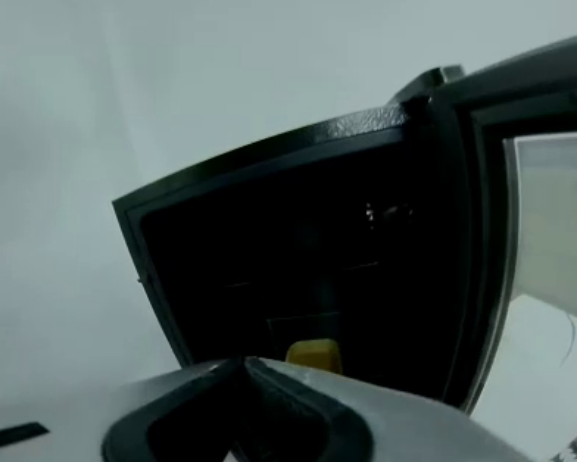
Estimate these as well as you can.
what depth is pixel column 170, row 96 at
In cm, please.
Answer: 49.0 centimeters
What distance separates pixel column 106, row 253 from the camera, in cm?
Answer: 48.9 centimeters
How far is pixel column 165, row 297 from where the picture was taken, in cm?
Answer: 25.4 centimeters
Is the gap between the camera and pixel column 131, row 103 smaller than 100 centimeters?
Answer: Yes
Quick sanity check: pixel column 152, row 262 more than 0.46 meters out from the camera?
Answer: No
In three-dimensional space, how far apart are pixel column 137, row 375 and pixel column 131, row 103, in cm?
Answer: 81.3 centimeters
